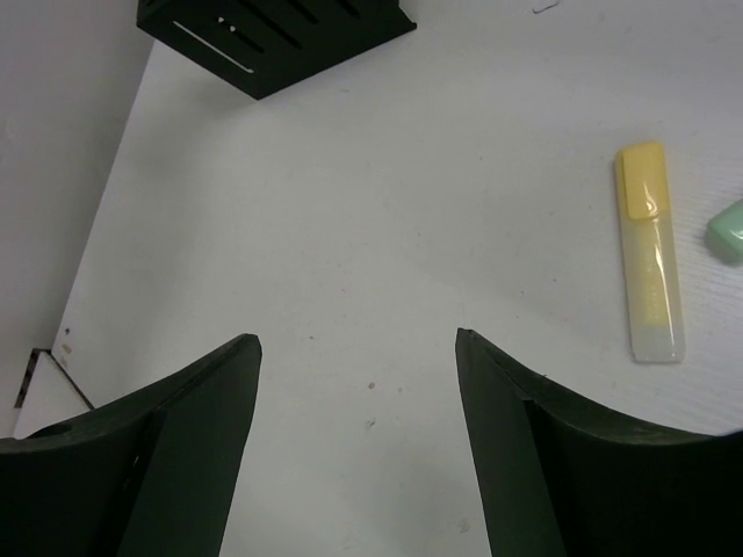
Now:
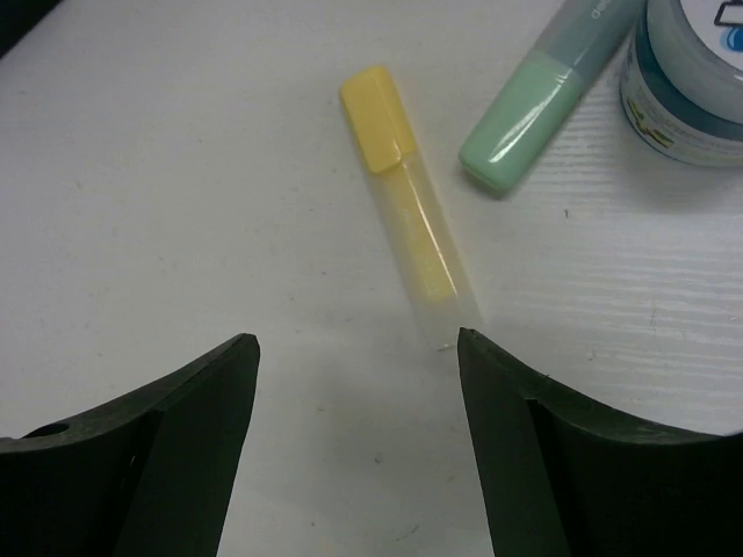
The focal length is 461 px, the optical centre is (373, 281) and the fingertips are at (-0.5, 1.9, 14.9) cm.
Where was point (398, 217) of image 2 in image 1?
[639, 255]
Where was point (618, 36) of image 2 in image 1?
out of view
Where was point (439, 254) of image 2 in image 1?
[665, 291]
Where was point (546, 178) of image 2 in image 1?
out of view
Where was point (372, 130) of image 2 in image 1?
[638, 187]
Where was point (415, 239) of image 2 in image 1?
[649, 274]
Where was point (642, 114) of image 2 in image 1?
out of view
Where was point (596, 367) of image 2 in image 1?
out of view
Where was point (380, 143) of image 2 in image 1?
[641, 199]
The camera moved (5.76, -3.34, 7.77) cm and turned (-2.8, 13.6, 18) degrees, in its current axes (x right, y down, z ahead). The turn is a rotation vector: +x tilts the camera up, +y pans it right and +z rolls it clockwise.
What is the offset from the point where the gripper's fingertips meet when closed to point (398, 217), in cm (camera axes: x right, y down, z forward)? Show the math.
In image 1: (639, 255)
Lens distortion: small
Corrected for the turn = (639, 255) rotated by (2.8, -13.6, -18) degrees = (490, 178)
Parallax in x = 490 - 398 = 92 px
Pixels from centre = 490 - 373 = 117 px
Depth = (focal length × move right - pixels from centre × move ahead) / parallax = (461 × 5.76 - 117 × 7.77) / 92 = (2655.36 - 909.09) / 92 = 1746.27 / 92 = 19.0 cm
Right of the camera = (x - centre x) × depth / focal length = (398 - 373) × 19.0 / 461 = 1.0 cm
Down from the camera = (y - centre y) × depth / focal length = (217 - 281) × 19.0 / 461 = -2.6 cm
Offset = (right, down, depth) - fingertips = (1.0, -2.6, 19.0) - (-0.5, 1.9, 14.9) = (1.5, -4.5, 4.1) cm
Between the fingers? no
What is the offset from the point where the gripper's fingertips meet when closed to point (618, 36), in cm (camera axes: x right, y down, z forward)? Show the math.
In image 1: out of view, so can't triangulate
Estimated depth ≈ 14.9 cm
Right of the camera ≈ 8.0 cm
Down from the camera ≈ -8.1 cm
Offset = (right, down, depth) - fingertips = (8.0, -8.1, 14.9) - (-0.5, 1.9, 14.9) = (8.5, -10.0, 0.0) cm
Between the fingers? no
